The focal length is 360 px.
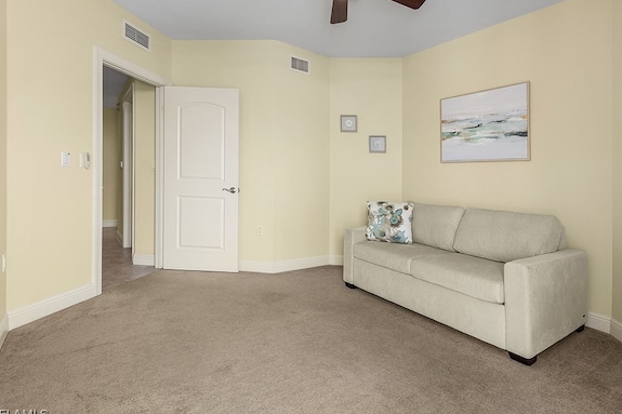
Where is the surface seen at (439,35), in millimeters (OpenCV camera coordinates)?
(1306, -1744, 3545)

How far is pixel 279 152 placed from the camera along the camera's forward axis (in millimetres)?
4082

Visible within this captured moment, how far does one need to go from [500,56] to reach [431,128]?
953 mm

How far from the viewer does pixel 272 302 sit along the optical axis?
3.11 m

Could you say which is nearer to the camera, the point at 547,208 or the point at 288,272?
the point at 547,208

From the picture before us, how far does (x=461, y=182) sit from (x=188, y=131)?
2978mm

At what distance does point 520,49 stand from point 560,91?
55 cm

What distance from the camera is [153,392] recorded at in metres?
1.78

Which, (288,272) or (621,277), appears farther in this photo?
(288,272)

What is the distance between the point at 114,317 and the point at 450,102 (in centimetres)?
361

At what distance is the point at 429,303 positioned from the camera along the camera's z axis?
2640 mm

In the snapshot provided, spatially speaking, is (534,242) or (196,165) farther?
(196,165)

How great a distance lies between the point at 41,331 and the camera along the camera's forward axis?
2.47 meters

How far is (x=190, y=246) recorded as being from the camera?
407 centimetres

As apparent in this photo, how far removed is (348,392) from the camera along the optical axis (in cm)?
178

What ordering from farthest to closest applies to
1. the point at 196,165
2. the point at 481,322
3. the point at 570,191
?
1. the point at 196,165
2. the point at 570,191
3. the point at 481,322

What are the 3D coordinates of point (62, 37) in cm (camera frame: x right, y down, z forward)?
(-190, -130, 276)

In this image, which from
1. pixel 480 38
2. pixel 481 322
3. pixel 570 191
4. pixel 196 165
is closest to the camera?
pixel 481 322

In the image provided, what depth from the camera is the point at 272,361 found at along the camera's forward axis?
82.1 inches

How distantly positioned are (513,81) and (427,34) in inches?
38.7

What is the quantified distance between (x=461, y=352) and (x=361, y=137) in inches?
110

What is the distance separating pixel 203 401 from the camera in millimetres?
1713

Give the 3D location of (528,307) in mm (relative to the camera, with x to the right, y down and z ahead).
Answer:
(1248, 575, 2034)
